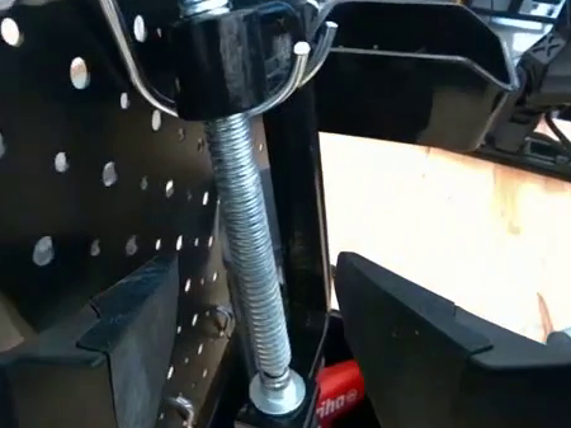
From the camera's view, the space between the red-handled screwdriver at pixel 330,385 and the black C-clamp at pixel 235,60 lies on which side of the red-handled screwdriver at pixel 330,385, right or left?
Left.
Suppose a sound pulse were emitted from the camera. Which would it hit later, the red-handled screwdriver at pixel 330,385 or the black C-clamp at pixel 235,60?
The red-handled screwdriver.
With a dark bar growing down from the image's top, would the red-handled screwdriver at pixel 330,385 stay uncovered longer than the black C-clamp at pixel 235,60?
Yes.
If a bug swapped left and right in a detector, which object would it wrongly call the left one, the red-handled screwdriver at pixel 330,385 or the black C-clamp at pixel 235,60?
The red-handled screwdriver.
